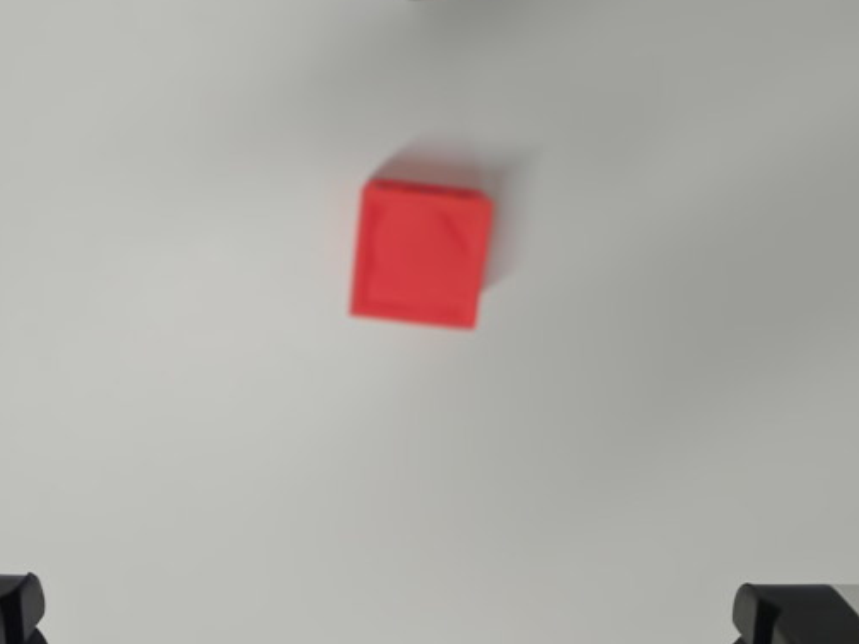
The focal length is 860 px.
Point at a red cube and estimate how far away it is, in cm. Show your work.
Location: (420, 258)
Edges: (357, 245), (486, 261)
Apparent size = sqrt((486 - 357)^2 + (261 - 245)^2) = 130 px
Physical size ≈ 5.4 cm
Distance from the camera = focal length * physical size / apparent size = 860 * 5.4 / 130 = 35.7 cm
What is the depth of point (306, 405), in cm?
43.2
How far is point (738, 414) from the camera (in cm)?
43.1
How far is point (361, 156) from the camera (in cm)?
39.5
